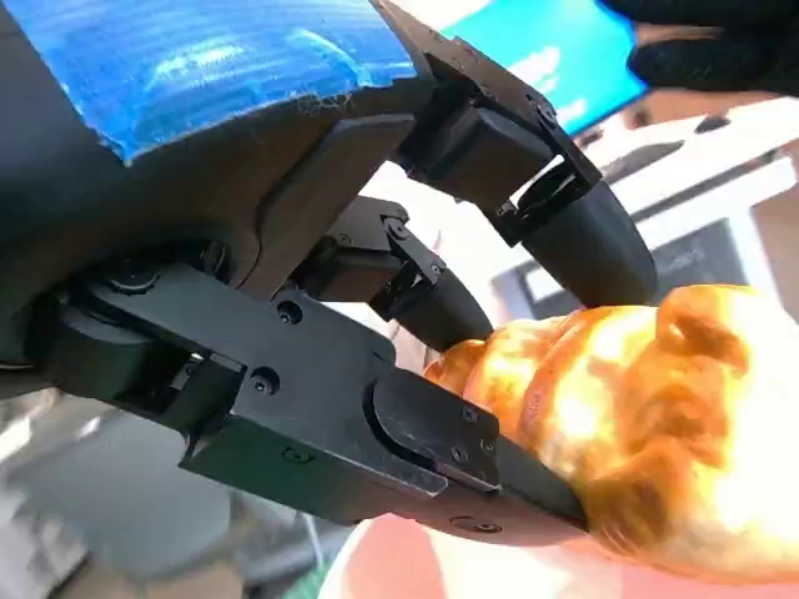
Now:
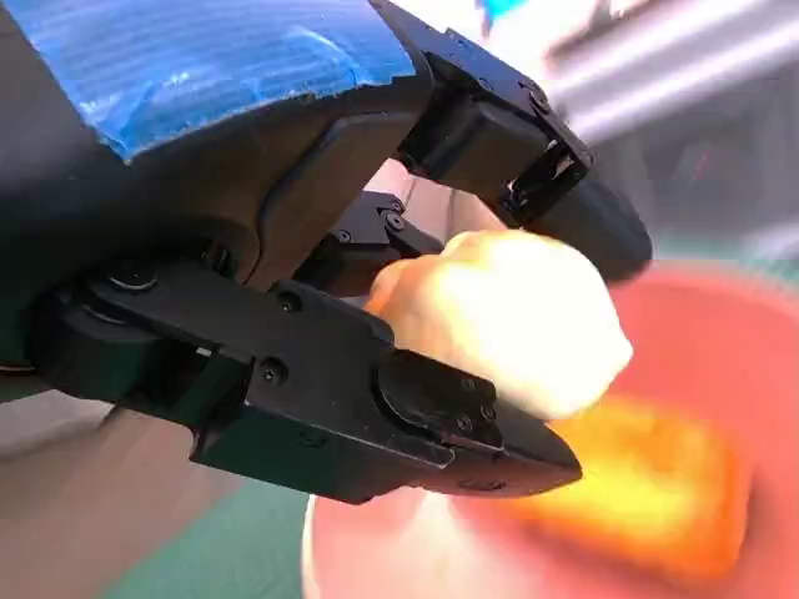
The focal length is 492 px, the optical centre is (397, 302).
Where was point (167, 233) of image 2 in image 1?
on the gripper
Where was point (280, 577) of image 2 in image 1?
out of view
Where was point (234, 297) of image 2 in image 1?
on the gripper
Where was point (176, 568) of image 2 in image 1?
out of view
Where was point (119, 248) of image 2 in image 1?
on the gripper
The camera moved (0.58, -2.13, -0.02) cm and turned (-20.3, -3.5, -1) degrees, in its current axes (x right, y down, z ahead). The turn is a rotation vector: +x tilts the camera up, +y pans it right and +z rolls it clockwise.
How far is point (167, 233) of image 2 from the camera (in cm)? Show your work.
In image 1: it moves with the camera, so can't triangulate
Depth by eye ≈ 7.2 cm
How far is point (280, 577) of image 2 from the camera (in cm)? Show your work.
In image 1: out of view, so can't triangulate
Depth by eye ≈ 29.7 cm
